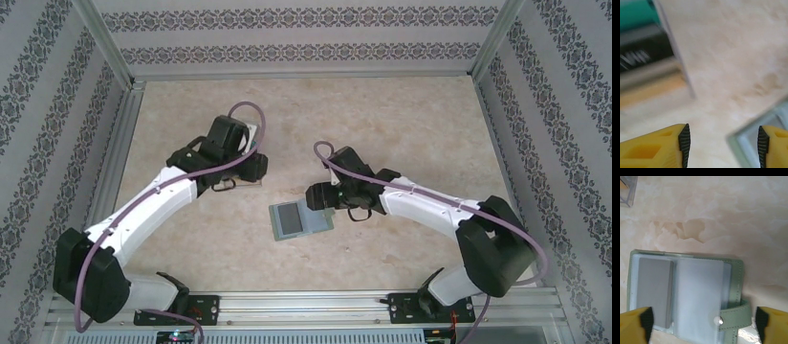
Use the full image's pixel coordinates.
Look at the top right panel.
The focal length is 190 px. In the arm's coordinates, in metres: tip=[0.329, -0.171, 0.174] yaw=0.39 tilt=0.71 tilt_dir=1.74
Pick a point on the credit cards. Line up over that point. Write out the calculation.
Credit cards: pixel (626, 50)
Where the gripper would land: (701, 118)
Gap right in the image: about -0.082 m
Gap up in the image: about 0.068 m
Image right, in the arm's axes = (cos(yaw), sin(yaw)) = (cos(0.39), sin(0.39)) = (0.925, 0.380)
Image up, in the arm's axes = (-sin(yaw), cos(yaw)) = (-0.380, 0.925)
Move = gap right * image right + gap up * image up = -0.082 * (0.925, 0.380) + 0.068 * (-0.380, 0.925) = (-0.102, 0.032) m
Goal = tip + move = (0.329, -0.171) + (-0.102, 0.032) = (0.227, -0.139) m
Length of the move = sqrt((-0.102)^2 + 0.032^2) = 0.107 m
Lined up already (within 0.02 m)? 0.107 >= 0.02, so no
